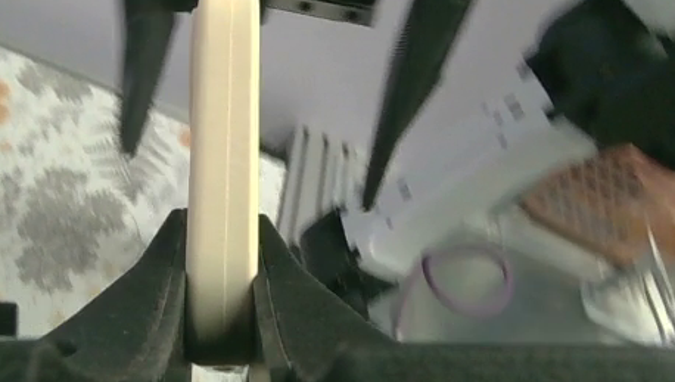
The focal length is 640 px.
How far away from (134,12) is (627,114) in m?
0.341

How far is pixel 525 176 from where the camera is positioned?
1.599 feet

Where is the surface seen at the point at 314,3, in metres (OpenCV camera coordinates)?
(-0.010, -0.079, 0.263)

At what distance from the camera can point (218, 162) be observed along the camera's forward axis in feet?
0.372

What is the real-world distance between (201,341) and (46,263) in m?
0.522

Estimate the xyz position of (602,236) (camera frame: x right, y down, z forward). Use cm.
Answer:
(36.8, 6.2, 97.6)

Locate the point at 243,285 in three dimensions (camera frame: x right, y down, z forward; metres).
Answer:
(-0.016, 0.016, 0.108)

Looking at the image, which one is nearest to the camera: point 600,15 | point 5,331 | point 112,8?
point 5,331

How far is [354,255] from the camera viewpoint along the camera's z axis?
54.2cm

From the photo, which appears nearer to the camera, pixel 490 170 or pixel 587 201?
pixel 490 170

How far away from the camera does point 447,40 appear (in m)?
0.217

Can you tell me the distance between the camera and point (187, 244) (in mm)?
109

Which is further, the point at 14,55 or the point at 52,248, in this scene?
the point at 14,55

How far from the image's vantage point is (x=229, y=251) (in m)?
0.109

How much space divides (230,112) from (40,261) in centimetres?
52.1

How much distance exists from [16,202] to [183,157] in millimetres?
207

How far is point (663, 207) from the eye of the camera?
91.7cm

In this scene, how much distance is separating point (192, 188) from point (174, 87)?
0.719m

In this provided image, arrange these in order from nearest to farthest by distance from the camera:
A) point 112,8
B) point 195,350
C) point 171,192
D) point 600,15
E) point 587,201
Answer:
1. point 195,350
2. point 600,15
3. point 171,192
4. point 112,8
5. point 587,201

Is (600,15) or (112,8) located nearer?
(600,15)

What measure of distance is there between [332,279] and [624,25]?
283 millimetres

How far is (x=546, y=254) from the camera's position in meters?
0.944

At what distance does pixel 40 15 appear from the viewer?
76.8 centimetres
